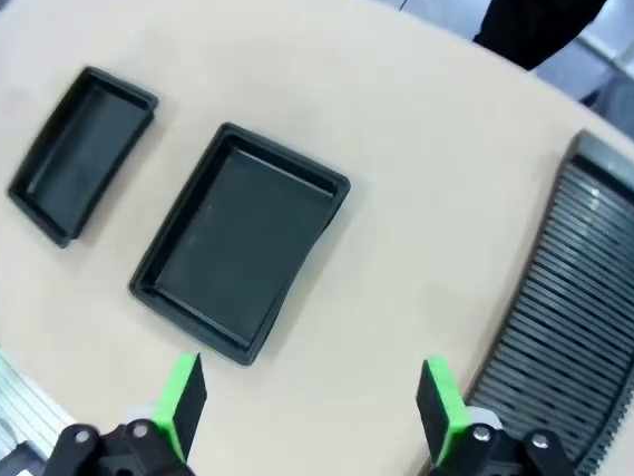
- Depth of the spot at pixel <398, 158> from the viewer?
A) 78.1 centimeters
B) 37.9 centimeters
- B
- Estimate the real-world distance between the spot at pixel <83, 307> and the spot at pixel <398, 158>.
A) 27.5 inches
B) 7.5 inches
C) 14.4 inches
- C
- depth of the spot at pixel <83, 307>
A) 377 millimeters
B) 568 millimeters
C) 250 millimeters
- A
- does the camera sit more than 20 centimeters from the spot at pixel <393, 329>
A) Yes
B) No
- A
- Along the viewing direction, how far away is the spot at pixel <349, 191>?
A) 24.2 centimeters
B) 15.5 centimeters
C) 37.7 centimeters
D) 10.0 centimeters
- C
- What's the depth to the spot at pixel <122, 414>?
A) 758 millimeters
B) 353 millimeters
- B
